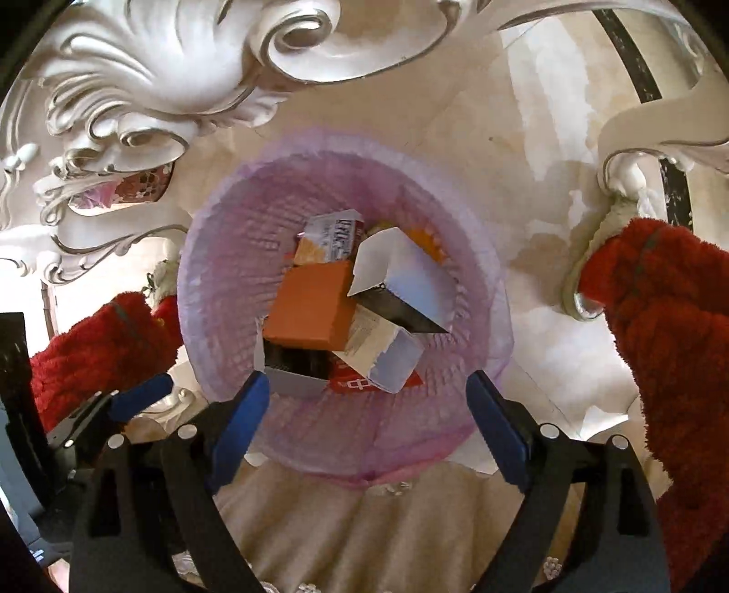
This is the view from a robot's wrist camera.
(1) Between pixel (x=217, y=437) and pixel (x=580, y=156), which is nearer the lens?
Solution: Pixel (x=217, y=437).
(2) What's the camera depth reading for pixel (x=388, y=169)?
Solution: 0.146 meters.
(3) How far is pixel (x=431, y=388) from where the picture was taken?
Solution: 0.205 meters.
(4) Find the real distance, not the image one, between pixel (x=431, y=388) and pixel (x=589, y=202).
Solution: 0.359 meters.
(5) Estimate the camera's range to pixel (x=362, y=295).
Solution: 0.183 meters.
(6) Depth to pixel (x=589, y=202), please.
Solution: 0.297 meters.
